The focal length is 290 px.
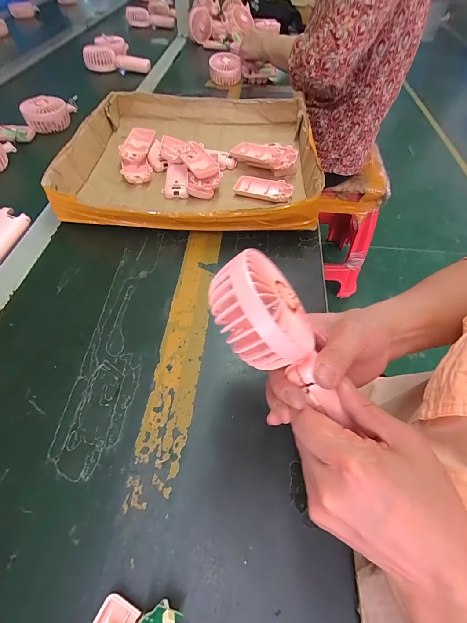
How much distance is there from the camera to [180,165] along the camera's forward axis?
505mm

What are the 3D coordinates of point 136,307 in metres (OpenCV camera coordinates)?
(-0.122, -0.005, 0.368)

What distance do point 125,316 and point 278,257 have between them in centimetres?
22.3

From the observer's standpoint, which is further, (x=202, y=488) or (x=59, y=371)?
(x=59, y=371)

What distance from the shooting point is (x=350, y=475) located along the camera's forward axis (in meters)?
0.167

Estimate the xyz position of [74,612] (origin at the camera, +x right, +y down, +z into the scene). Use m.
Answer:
(-0.113, 0.214, 0.210)

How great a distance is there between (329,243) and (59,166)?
49.06 inches

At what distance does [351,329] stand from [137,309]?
0.826ft

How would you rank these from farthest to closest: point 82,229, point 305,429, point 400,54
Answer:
point 400,54 > point 82,229 > point 305,429

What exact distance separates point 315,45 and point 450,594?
75.4 cm

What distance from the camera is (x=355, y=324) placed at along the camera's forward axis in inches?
9.18

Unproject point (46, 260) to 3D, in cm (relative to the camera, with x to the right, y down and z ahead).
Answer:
(-25.5, -7.0, 40.3)

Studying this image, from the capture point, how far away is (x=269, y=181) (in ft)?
1.623

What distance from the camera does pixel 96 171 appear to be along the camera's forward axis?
1.678ft

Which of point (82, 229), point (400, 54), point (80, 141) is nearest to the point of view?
point (82, 229)

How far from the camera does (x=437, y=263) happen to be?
1.359 meters

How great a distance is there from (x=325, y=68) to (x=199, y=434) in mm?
674

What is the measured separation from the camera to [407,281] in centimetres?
131.1

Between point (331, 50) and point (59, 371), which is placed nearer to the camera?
point (59, 371)

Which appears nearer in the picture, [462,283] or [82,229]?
[462,283]

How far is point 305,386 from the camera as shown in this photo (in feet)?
0.713

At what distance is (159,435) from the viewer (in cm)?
28.3

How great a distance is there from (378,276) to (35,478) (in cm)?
140.1
